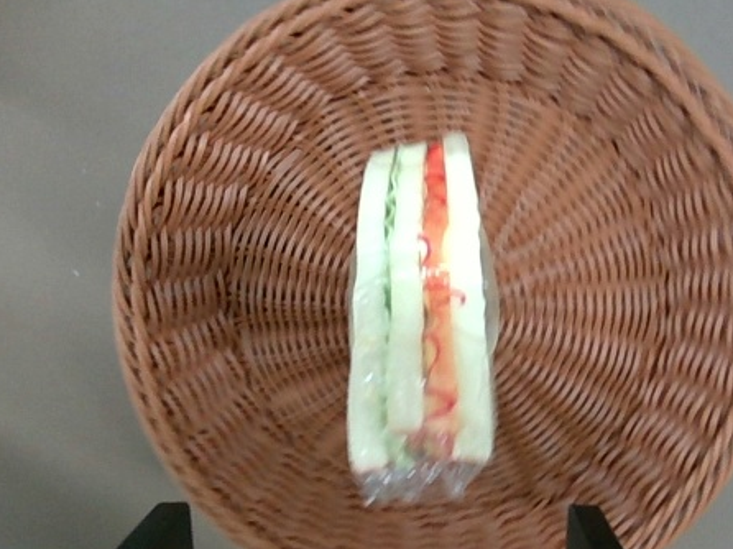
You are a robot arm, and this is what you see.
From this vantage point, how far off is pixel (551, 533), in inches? 11.7 inches.
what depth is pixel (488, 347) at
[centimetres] 22.4 centimetres.
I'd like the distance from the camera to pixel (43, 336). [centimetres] 35.5 centimetres.
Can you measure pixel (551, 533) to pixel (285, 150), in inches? 8.9 inches.
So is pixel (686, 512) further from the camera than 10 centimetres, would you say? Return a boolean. True
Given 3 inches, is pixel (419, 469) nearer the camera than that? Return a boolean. False
